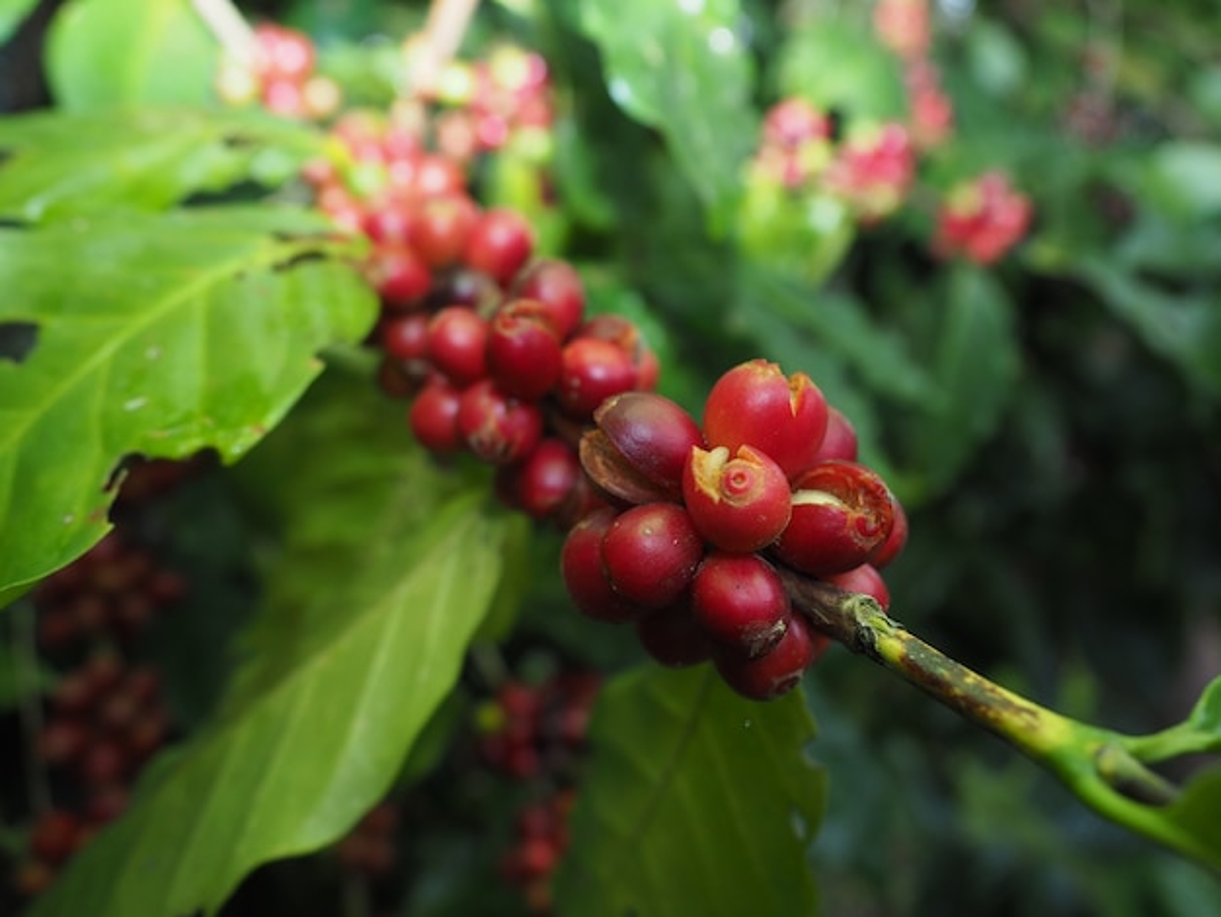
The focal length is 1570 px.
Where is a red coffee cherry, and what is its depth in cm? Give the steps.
Pixel: (767, 414)
Opposite edges: (708, 393), (824, 434)
Size in the image = √((824 - 708)² + (434 - 393)²) = 123 px
True size ≈ 1.5 cm
Distance from the camera = focal length · true size / size in the image = 1570 · 1.5 / 123 = 19.1 cm
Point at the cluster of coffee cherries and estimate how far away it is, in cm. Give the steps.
Pixel: (730, 523)
Opposite edges: (566, 582), (874, 473)
Size in the image = √((874 - 566)² + (582 - 473)²) = 327 px
True size ≈ 3.9 cm
Distance from the camera = focal length · true size / size in the image = 1570 · 3.9 / 327 = 18.7 cm
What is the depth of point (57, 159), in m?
0.263
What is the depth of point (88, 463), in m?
0.210
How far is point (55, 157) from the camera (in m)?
0.264
